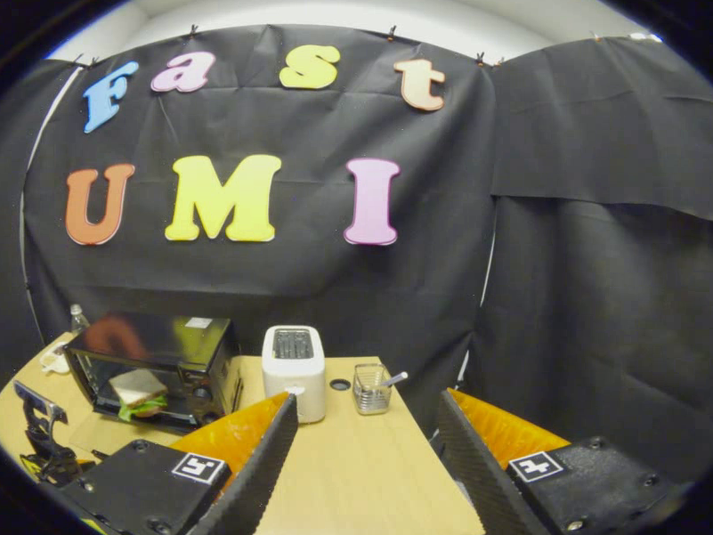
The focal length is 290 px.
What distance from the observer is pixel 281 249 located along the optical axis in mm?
844

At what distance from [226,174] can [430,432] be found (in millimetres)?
1456

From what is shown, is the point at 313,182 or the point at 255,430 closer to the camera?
the point at 255,430

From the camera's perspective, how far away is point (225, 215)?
801mm

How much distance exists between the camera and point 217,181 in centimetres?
77.7

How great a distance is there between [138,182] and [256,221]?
439mm

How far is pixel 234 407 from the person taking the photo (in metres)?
0.495

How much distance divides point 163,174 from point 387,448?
1.039 metres

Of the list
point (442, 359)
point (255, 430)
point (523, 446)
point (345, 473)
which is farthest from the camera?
point (442, 359)

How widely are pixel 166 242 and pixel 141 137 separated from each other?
1.402 ft

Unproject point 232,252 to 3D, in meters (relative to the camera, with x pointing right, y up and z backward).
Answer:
(-0.376, 0.057, -0.817)

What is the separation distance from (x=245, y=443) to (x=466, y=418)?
93 millimetres

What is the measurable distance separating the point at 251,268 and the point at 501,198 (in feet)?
2.858

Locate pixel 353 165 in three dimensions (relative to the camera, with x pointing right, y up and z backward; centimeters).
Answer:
(-0.8, 35.8, -83.3)

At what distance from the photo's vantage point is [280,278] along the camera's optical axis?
851mm

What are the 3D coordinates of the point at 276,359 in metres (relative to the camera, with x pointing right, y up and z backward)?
(-0.151, -0.193, -0.498)

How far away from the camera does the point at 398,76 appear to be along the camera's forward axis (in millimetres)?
797

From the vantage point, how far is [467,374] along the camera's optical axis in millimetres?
1006

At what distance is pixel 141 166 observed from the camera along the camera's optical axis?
666 mm

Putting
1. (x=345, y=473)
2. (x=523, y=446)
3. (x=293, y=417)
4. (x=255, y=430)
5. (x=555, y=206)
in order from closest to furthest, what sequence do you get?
(x=523, y=446) < (x=255, y=430) < (x=293, y=417) < (x=345, y=473) < (x=555, y=206)

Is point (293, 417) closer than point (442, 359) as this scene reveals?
Yes

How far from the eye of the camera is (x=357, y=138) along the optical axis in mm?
826

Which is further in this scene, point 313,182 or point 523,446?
point 313,182
